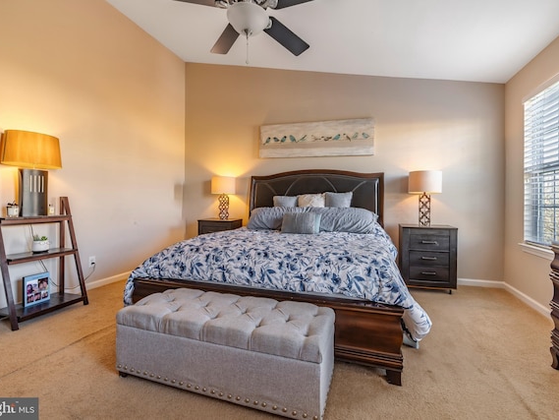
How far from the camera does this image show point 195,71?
4.60m

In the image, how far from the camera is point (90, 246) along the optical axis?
328cm

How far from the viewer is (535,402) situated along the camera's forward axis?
1456 millimetres

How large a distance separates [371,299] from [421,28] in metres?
2.68

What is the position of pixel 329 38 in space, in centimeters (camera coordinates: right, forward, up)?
(58, 317, 197)

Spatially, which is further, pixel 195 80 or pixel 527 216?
pixel 195 80

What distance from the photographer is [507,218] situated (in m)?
3.35

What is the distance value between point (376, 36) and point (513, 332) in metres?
3.10

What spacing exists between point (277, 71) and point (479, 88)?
2.76m

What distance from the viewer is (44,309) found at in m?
2.48

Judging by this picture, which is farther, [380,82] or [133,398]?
[380,82]

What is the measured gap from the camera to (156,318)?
155 centimetres

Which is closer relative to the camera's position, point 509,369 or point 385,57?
point 509,369

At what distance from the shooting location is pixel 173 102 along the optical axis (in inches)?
175

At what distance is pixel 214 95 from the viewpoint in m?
4.53

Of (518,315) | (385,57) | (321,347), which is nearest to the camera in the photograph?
(321,347)

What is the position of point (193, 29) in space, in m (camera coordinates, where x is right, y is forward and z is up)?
(-1.10, 3.54, 2.31)

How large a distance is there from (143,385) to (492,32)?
156 inches

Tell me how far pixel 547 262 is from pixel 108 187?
4808 millimetres

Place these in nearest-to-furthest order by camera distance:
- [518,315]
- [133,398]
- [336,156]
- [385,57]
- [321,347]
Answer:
[321,347]
[133,398]
[518,315]
[385,57]
[336,156]

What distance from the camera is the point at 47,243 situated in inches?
104

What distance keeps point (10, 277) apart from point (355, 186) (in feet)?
12.5

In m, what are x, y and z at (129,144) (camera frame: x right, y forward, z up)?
(-2.00, 3.71, 0.88)
